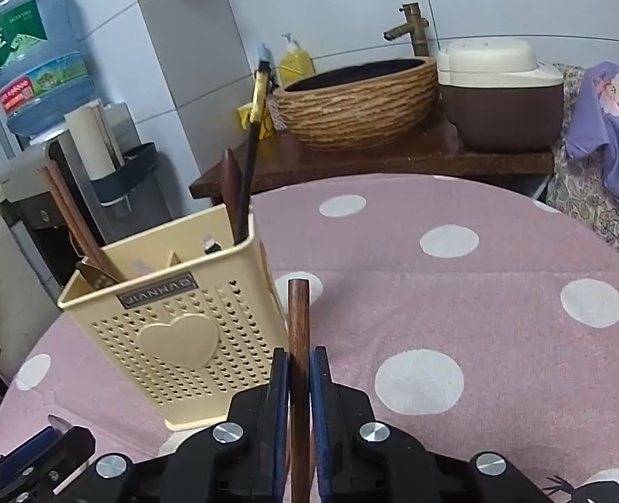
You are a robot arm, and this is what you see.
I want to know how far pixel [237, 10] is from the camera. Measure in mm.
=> 999 millimetres
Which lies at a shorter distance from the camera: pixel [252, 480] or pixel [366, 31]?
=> pixel [252, 480]
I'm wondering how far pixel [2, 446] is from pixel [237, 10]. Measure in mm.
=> 1224 millimetres
